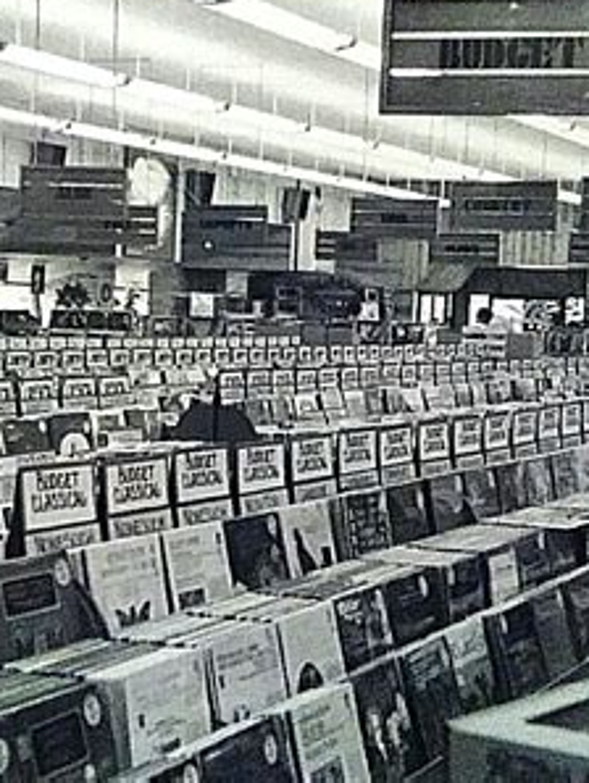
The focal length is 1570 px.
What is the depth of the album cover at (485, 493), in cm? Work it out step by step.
Opposite edges: (478, 467), (489, 517)
Physical size ≈ 17.7 cm
Apparent size = √((489 − 478)² + (517 − 467)²) = 51 px
Depth = focal length × physical size ÷ apparent size = 1570 × 17.7 ÷ 51 = 544.9 cm
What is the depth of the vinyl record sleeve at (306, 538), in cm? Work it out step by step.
Opposite edges: (301, 503), (313, 572)
Physical size ≈ 19.4 cm
Apparent size = √((313 − 301)² + (572 − 503)²) = 70 px
Depth = focal length × physical size ÷ apparent size = 1570 × 19.4 ÷ 70 = 435.1 cm
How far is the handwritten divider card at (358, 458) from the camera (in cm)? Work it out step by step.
Opposite edges: (358, 427), (360, 488)
Physical size ≈ 23.2 cm
Apparent size = √((360 − 358)² + (488 − 427)²) = 61 px
Depth = focal length × physical size ÷ apparent size = 1570 × 23.2 ÷ 61 = 597.1 cm
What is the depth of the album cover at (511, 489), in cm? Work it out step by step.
Opposite edges: (506, 462), (514, 510)
Physical size ≈ 17.1 cm
Apparent size = √((514 − 506)² + (510 − 462)²) = 49 px
Depth = focal length × physical size ÷ apparent size = 1570 × 17.1 ÷ 49 = 547.9 cm
